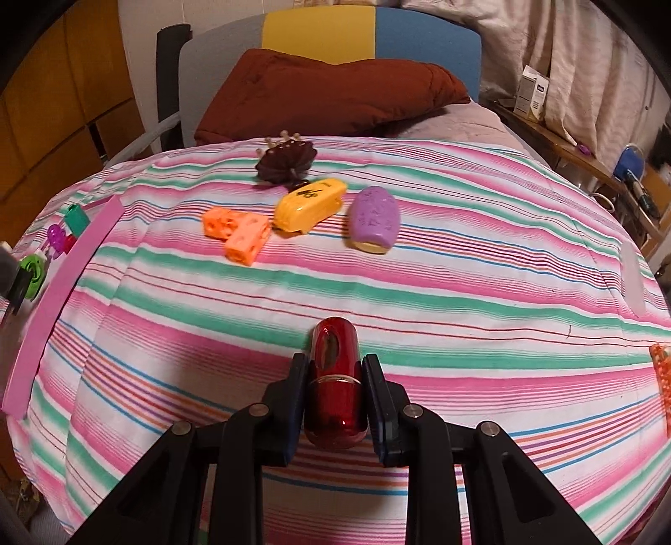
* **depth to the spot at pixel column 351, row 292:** 17.7 cm.
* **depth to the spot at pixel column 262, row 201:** 23.6 cm.
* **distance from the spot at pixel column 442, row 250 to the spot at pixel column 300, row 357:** 15.6 cm.
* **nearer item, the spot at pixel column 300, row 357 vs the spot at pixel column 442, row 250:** The spot at pixel column 300, row 357.
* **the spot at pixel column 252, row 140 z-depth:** 35.0 cm.
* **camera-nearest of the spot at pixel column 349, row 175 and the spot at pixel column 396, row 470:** The spot at pixel column 396, row 470.
